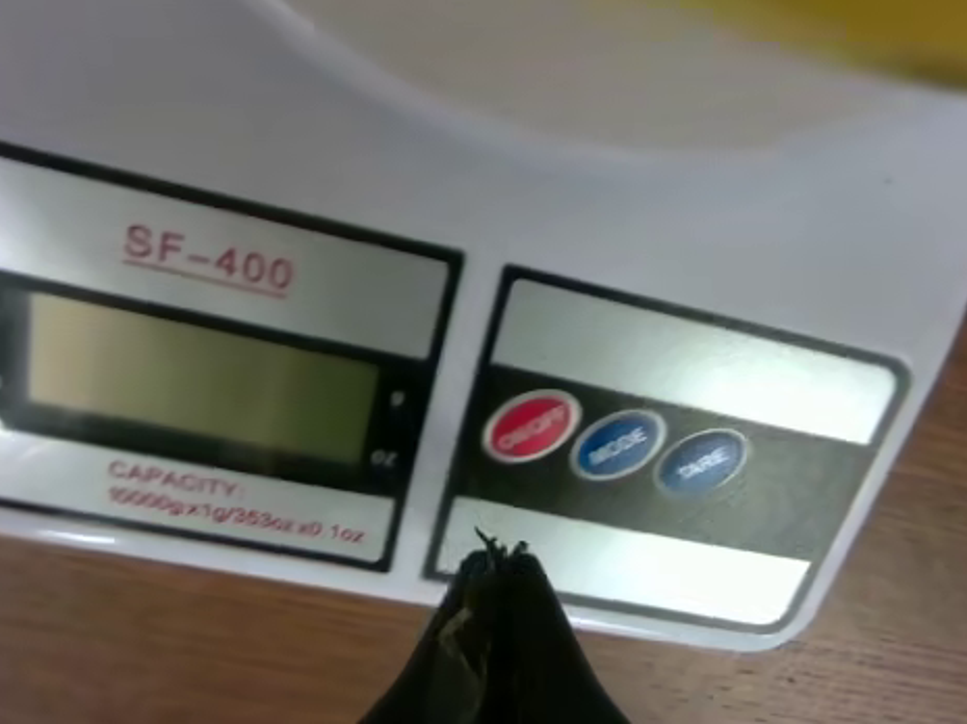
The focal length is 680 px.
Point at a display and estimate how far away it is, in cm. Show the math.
Location: (127, 367)
Edge pixels: (30, 346), (370, 417)
Size in pixels = sqrt((370 - 30)**2 + (417 - 346)**2) = 347 px
Actual size ~ 5.0 cm
Distance = focal length * actual size / size in pixels = 680 * 5.0 / 347 = 9.8 cm
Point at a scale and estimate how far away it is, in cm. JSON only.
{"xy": [340, 325], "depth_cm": 9.9}
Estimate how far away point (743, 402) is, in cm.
10.8
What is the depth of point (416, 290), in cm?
9.8
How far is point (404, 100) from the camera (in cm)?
8.6
